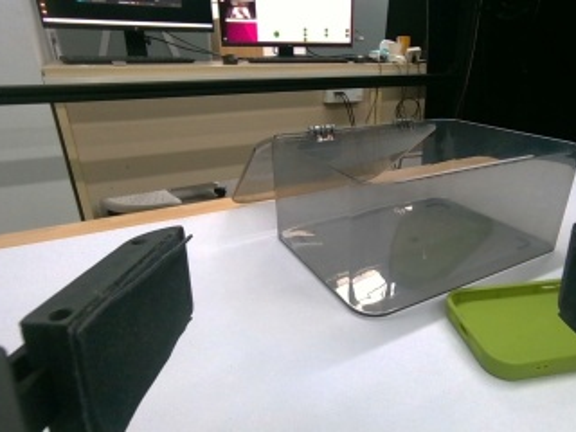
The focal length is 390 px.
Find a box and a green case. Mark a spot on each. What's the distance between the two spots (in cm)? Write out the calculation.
Box: at (422, 202), depth ~ 24.7 cm
Green case: at (524, 346), depth ~ 23.9 cm
Offset across the image ~ 10.8 cm
Depth offset = 24.7 - 23.9 = 0.8 cm
Straight-line distance = sqrt(offset across the image**2 + depth offset**2) = sqrt(10.8**2 + 0.8**2) = 10.8 cm
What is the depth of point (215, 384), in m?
0.21
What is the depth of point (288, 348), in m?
0.24
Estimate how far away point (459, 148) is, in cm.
44.4
